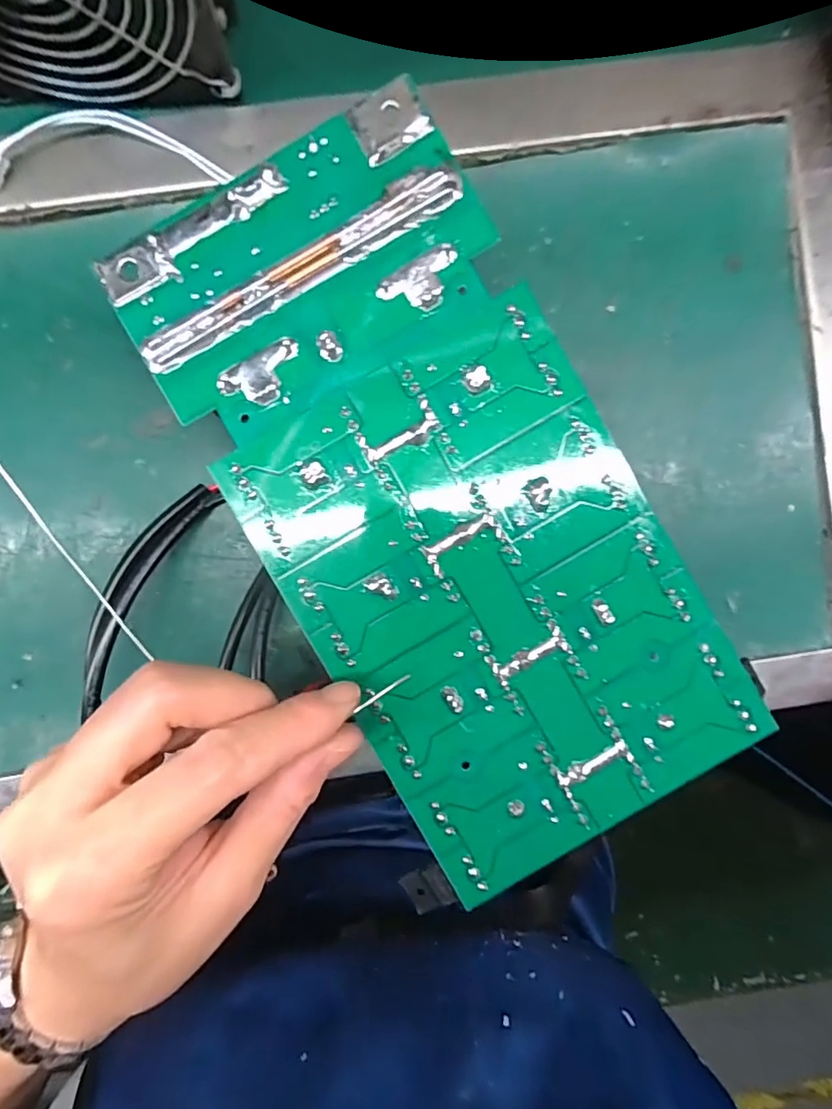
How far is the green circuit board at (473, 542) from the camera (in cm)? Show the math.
Endpoints: (240, 172), (620, 824)
True size ≈ 26.5 cm
Size in the image = sqrt((620 - 240)^2 + (824 - 172)^2) = 755 px
Focal length ≈ 530 px
Distance from the camera = focal length * true size / size in the image = 530 * 26.5 / 755 = 18.6 cm
